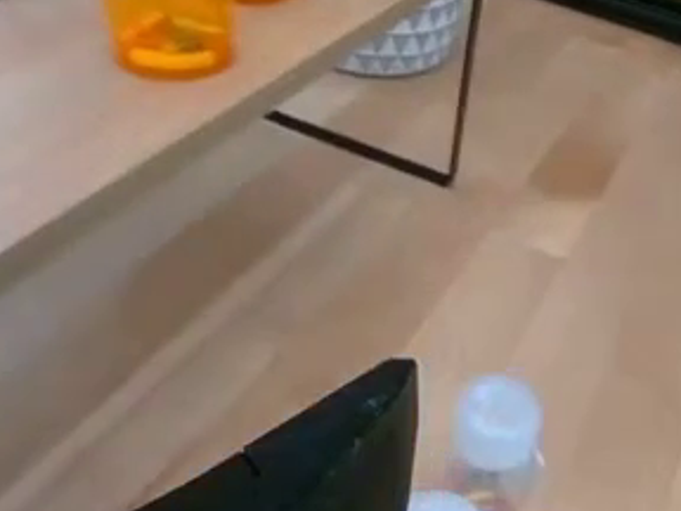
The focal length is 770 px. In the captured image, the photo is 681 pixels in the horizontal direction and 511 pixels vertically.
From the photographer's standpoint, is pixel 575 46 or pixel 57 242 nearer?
pixel 57 242

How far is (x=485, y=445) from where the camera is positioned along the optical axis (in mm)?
266

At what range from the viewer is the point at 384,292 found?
0.418m

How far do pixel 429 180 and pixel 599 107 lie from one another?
7.23 inches

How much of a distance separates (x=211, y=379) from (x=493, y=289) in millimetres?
156

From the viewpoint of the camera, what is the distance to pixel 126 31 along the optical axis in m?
0.260

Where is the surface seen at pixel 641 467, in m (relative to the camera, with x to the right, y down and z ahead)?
(0.138, 0.098, 0.332)

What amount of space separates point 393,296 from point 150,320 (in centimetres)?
11.9

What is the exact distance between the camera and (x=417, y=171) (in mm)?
492

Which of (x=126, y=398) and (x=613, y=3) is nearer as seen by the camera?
(x=126, y=398)

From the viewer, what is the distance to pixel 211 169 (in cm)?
48.8

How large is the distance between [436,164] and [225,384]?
0.214m

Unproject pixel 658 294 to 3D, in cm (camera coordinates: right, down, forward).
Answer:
(18.3, 2.2, 41.7)

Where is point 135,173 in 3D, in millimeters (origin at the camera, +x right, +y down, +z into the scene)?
(-54, -22, 226)

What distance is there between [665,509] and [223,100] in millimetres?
246

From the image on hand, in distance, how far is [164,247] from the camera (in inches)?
17.07

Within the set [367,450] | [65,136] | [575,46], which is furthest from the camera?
[575,46]

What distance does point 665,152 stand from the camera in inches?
20.89

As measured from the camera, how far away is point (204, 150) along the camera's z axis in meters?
0.252

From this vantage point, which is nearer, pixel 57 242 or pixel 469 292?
pixel 57 242

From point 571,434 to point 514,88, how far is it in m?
0.328

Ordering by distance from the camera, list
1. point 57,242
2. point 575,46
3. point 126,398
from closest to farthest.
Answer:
point 57,242, point 126,398, point 575,46

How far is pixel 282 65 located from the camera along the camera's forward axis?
0.911 ft
